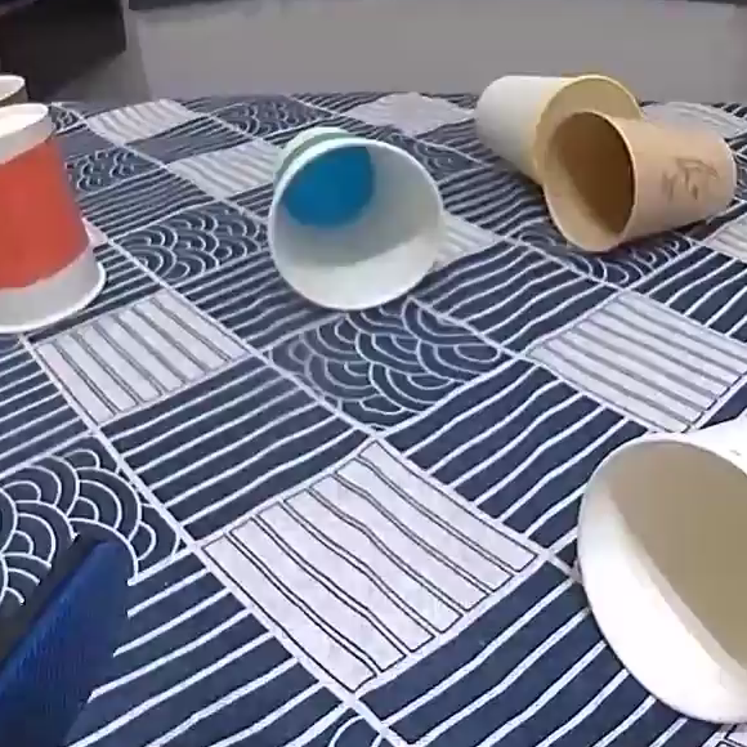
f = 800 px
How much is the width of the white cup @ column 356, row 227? 7.7cm.
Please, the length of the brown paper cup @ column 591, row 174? 10.1cm.
